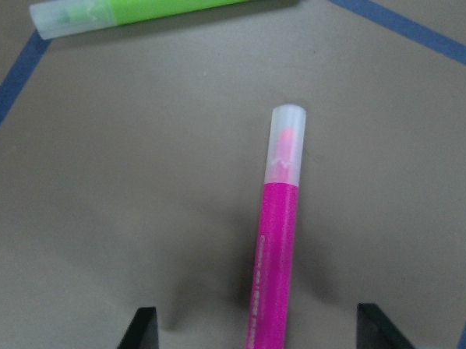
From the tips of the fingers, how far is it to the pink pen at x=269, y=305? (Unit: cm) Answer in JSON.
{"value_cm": 1.4}
